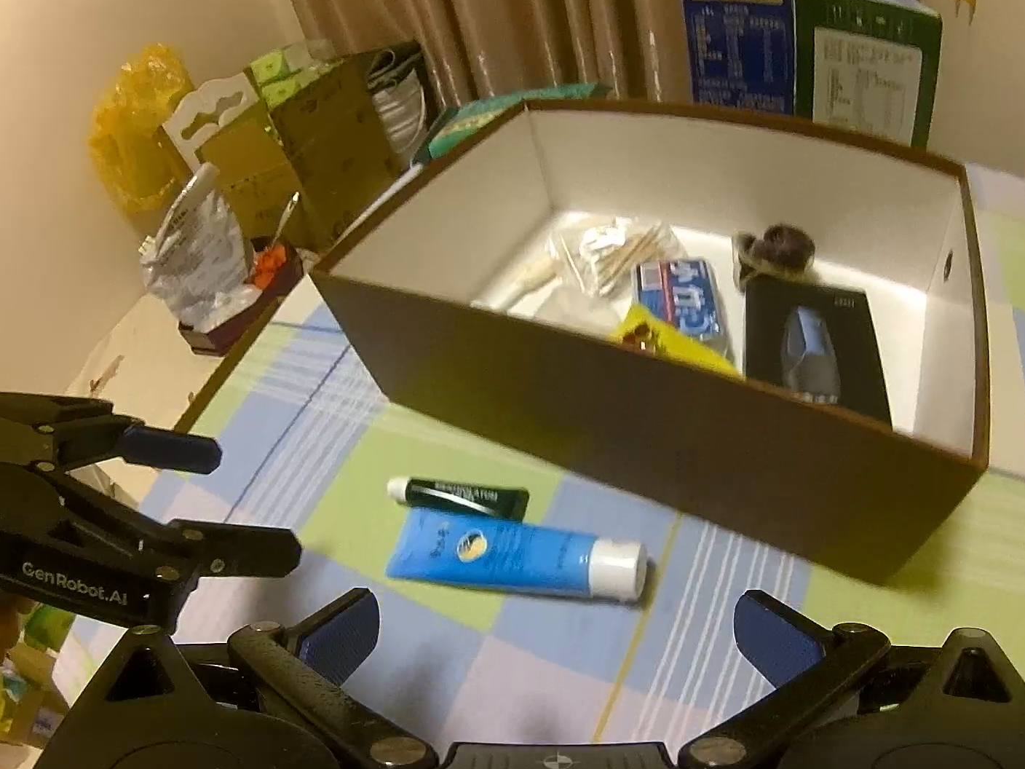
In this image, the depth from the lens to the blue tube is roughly 271 mm.
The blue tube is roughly 33 mm across.
